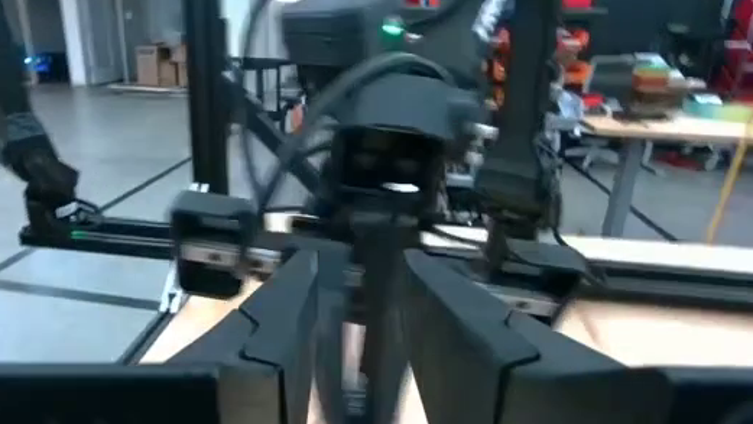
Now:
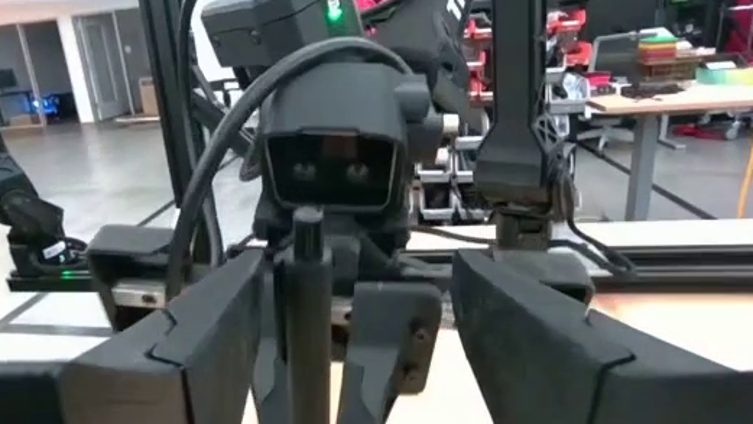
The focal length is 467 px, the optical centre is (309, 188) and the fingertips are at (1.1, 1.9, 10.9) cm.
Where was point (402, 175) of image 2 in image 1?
[437, 173]
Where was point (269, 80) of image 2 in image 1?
[348, 82]
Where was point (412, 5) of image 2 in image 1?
[448, 24]
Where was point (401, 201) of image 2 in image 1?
[434, 196]
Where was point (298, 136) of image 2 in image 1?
[369, 131]
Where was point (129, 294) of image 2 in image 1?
[197, 251]
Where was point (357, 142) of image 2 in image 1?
[414, 140]
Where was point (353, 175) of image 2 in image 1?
[403, 168]
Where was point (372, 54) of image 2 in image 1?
[429, 70]
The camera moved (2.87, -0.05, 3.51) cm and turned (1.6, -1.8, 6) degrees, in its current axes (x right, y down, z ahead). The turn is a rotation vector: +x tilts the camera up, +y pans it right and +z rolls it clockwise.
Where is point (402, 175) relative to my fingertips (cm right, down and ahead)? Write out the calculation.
In image 1: (437, 173)
Lens distortion: small
With the camera's turn undone = (437, 173) rotated by (-1.6, 1.8, -6) degrees = (451, 172)
Disparity in x = 451 - 402 = 49 px
Pixels from centre = 451 - 309 = 142 px
Depth = (focal length * move right - pixels from centre * move ahead) / disparity = (467 * 2.87 - 142 * 3.51) / 49 = (1340.29 - 498.42) / 49 = 841.87 / 49 = 17.2 cm
Right of the camera = (x - centre x) * depth / focal length = (402 - 309) * 17.2 / 467 = 3.4 cm
Down from the camera = (y - centre y) * depth / focal length = (175 - 188) * 17.2 / 467 = -0.5 cm
From the fingertips = (right, down, depth) - fingertips = (3.4, -0.5, 17.2) - (1.1, 1.9, 10.9) = (2.3, -2.4, 6.3) cm
Is that point where the fingertips would close? no
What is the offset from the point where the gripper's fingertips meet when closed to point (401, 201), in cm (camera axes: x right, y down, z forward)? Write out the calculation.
In image 1: (434, 196)
Lens distortion: small
With the camera's turn undone = (434, 196) rotated by (-1.6, 1.8, -6) degrees = (451, 195)
Disparity in x = 451 - 401 = 50 px
Pixels from centre = 451 - 309 = 142 px
Depth = (focal length * move right - pixels from centre * move ahead) / disparity = (467 * 2.87 - 142 * 3.51) / 50 = (1340.29 - 498.42) / 50 = 841.87 / 50 = 16.8 cm
Right of the camera = (x - centre x) * depth / focal length = (401 - 309) * 16.8 / 467 = 3.3 cm
Down from the camera = (y - centre y) * depth / focal length = (201 - 188) * 16.8 / 467 = 0.5 cm
From the fingertips = (right, down, depth) - fingertips = (3.3, 0.5, 16.8) - (1.1, 1.9, 10.9) = (2.2, -1.4, 5.9) cm
Is that point where the fingertips would close? no
